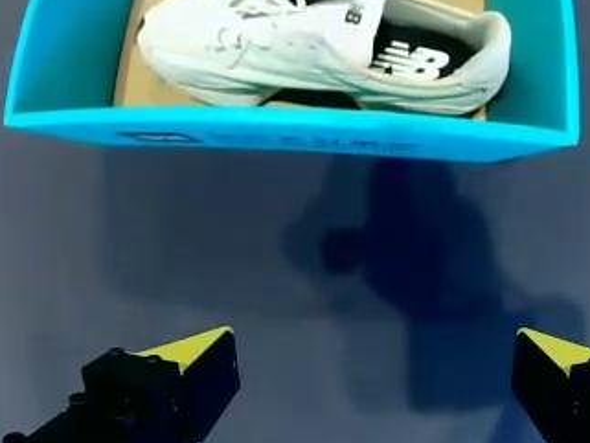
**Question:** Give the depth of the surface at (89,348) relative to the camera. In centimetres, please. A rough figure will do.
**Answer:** It's about 38 centimetres away.

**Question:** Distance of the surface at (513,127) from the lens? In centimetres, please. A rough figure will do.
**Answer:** 17 centimetres.

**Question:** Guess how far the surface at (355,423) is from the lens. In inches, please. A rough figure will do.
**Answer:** 13 inches from the camera.

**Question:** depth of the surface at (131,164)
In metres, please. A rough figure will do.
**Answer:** Looks like 0.35 metres.

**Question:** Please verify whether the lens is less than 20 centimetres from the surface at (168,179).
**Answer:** no

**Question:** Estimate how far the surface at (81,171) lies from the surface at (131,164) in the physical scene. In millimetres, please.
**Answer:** Looks like 66 millimetres.

